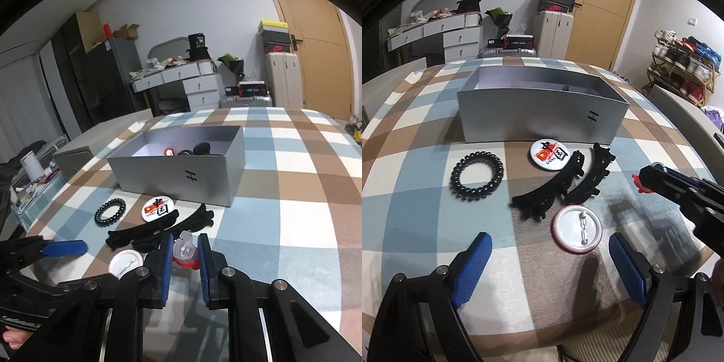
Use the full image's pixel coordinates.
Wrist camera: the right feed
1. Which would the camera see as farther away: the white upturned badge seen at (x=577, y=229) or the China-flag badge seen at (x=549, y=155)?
The China-flag badge
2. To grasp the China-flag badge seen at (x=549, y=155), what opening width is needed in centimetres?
Roughly 4.1cm
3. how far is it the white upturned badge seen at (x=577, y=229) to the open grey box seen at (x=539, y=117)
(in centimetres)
Roughly 11.4cm
